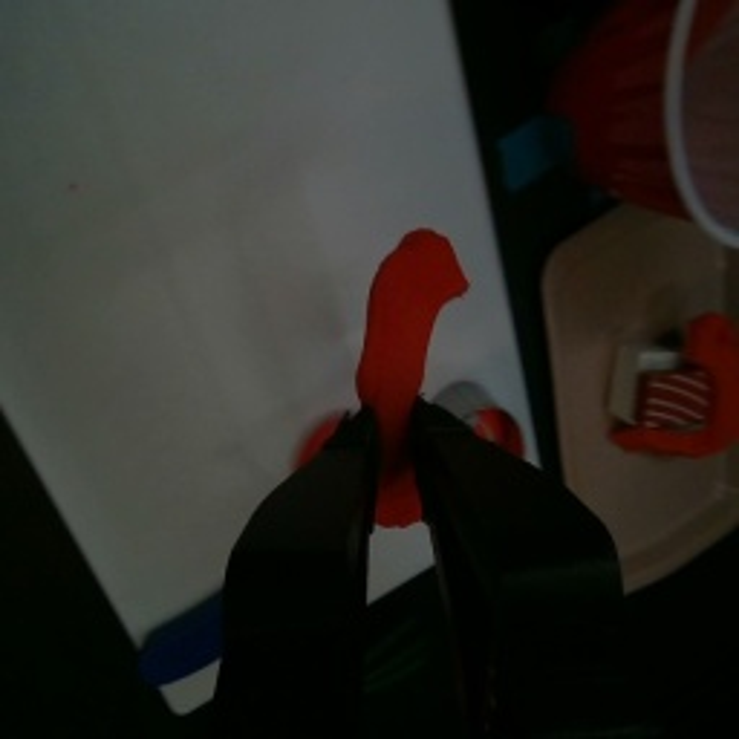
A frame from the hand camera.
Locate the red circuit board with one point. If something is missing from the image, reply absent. absent
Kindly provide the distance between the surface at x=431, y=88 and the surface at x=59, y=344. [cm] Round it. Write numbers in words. Twenty-two centimetres
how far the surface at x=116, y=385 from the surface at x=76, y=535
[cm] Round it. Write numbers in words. Seven centimetres
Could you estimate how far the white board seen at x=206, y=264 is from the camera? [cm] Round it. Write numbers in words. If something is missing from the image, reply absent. Twenty-four centimetres
